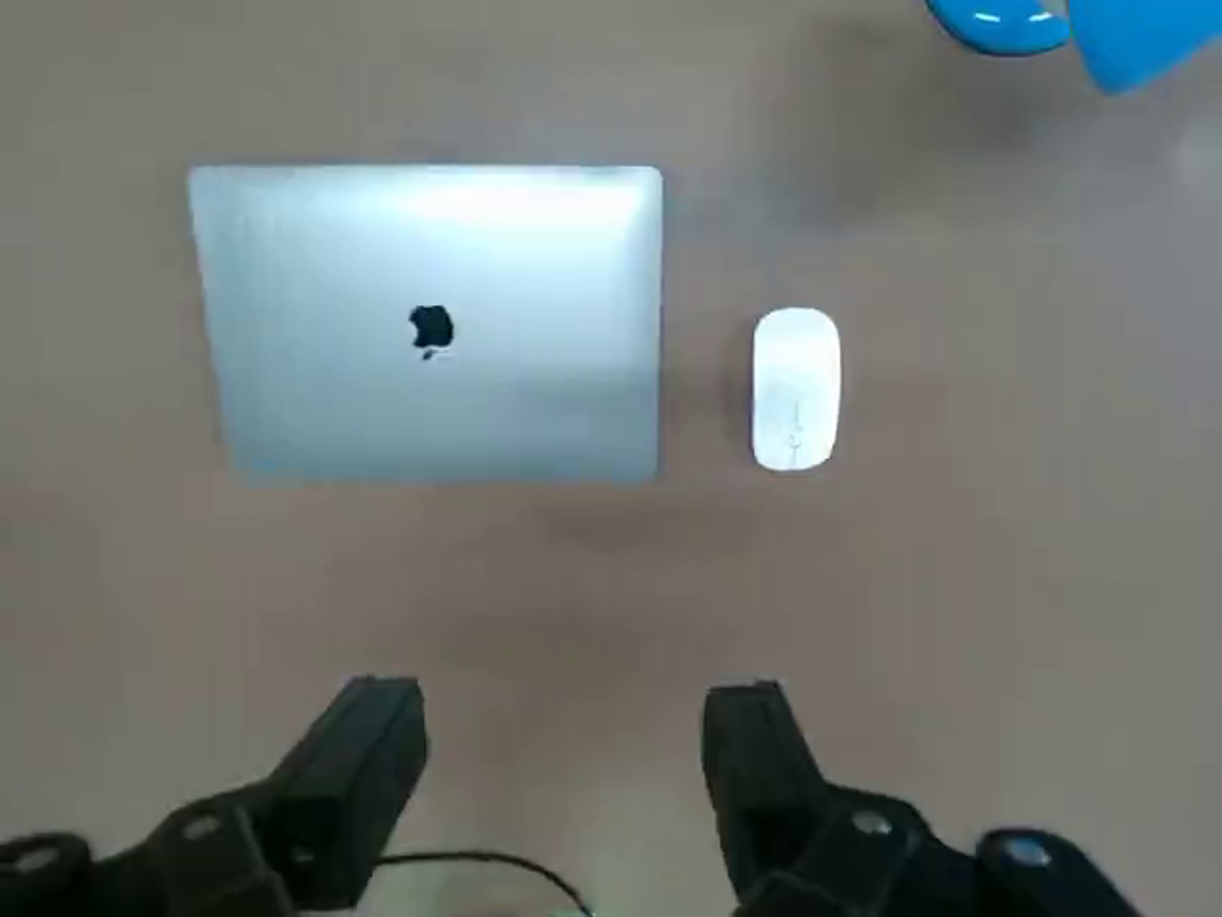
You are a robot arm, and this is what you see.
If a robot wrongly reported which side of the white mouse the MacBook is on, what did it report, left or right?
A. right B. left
A
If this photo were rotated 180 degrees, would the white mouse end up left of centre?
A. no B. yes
B
